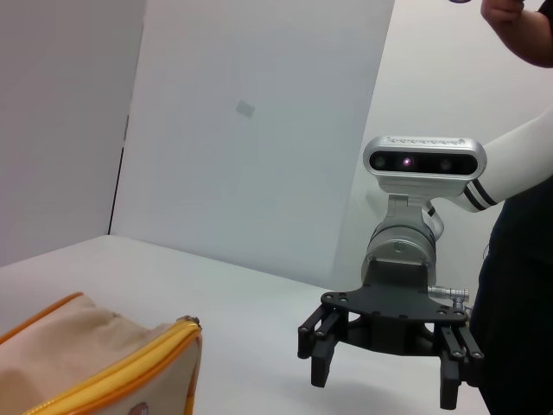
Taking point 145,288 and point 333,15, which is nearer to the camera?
point 145,288

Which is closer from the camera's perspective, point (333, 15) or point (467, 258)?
point (333, 15)

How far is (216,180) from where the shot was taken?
89.1cm

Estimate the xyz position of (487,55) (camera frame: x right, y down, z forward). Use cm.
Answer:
(54.8, -39.0, 134.4)

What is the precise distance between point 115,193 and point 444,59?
885mm

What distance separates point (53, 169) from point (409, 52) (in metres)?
0.976

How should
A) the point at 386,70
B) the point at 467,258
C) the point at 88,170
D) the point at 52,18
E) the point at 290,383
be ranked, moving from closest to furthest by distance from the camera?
the point at 290,383 < the point at 52,18 < the point at 88,170 < the point at 386,70 < the point at 467,258

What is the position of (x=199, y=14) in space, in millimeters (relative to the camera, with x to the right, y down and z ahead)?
(-115, -315, 853)

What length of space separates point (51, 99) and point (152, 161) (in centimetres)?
24.1

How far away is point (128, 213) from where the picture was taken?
0.919m

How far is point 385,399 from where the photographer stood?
539 mm

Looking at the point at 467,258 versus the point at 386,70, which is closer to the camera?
the point at 386,70

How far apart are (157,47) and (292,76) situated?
22.7cm

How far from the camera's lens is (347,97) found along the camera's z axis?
843 mm

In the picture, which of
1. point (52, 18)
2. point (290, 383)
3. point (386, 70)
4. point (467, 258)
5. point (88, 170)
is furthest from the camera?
point (467, 258)

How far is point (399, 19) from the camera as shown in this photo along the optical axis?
4.468 feet

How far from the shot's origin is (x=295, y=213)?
88.3 centimetres

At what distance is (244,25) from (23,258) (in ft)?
1.574

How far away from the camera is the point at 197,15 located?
85.4 centimetres

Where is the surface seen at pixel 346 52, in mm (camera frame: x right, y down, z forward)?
(120, -248, 832)

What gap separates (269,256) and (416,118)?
67.4 cm

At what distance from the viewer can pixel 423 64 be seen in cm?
133.1

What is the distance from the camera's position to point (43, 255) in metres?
0.740
